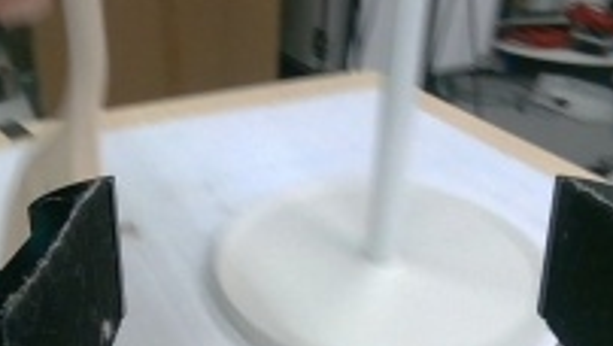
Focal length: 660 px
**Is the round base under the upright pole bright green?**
No, the round base is white.

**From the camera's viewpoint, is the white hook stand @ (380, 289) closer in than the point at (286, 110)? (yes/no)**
Yes

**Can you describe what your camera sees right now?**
A white pole on a round base stands on a white tabletop with a light wooden edge, and a pale wooden utensil is held up on the left. Two dark gripper fingers show at the lower left and right edges. Behind the table are a brown panel and some blurry clutter, including red items on a shelf.

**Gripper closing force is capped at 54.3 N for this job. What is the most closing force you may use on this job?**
I may use at most 54.3 N of closing force.

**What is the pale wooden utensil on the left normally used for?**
Stirring or serving food.

